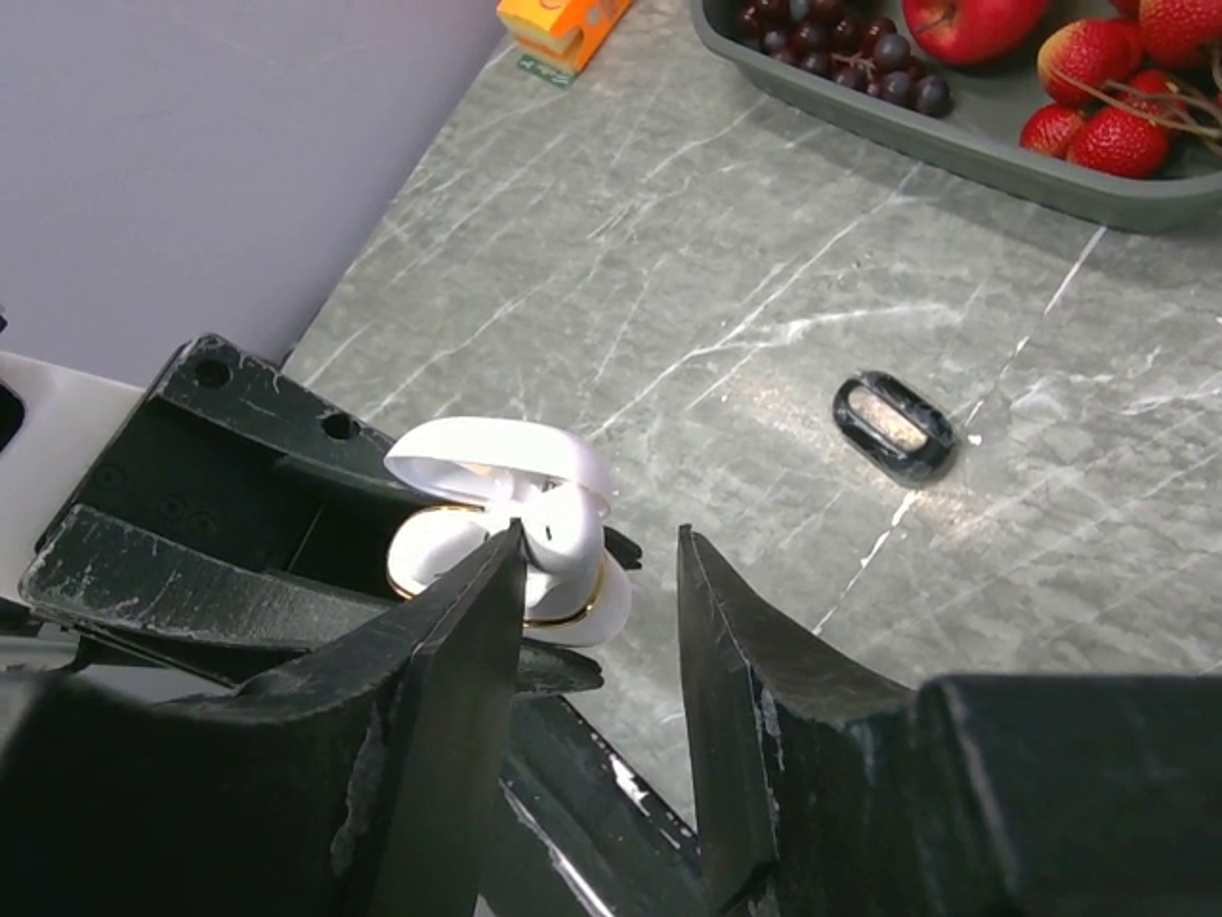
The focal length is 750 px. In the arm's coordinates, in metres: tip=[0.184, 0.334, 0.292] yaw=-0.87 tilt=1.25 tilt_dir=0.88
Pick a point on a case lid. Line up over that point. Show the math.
Case lid: pixel (461, 459)
Where the gripper would land: (598, 547)
Gap right in the picture ≈ -0.025 m
Gap up in the picture ≈ 0.018 m
Picture right, in the arm's axes = (cos(yaw), sin(yaw)) = (cos(-0.87), sin(-0.87)) = (0.645, -0.764)
Picture up, in the arm's axes = (-sin(yaw), cos(yaw)) = (0.764, 0.645)
Move = gap right × picture right + gap up × picture up = -0.025 × (0.645, -0.764) + 0.018 × (0.764, 0.645) = (-0.002, 0.031) m
New position = tip + move = (0.184, 0.334) + (-0.002, 0.031) = (0.182, 0.365) m
Length of the move = √((-0.002)² + 0.031²) = 0.031 m
Lined up before the move (within 0.02 m)? 0.031 ≥ 0.02, so no
